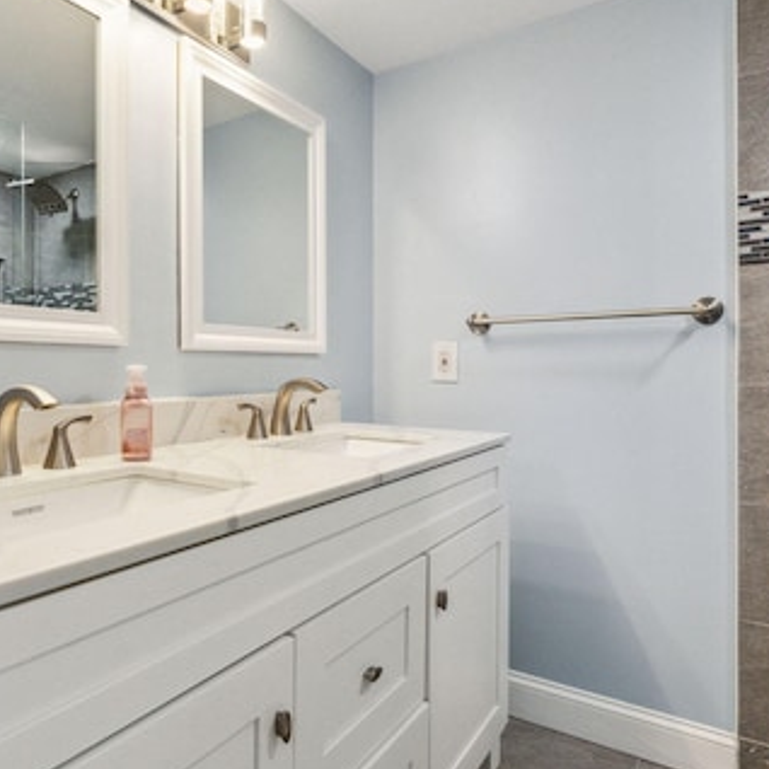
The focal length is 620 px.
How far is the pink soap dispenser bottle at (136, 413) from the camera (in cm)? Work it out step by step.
Edges: (136, 364), (136, 462)
Physical size ≈ 18.1 cm
Size in pixels = 462 − 364 = 98 px
Distance = focal length × physical size / size in pixels = 620 × 18.1 / 98 = 114.5 cm
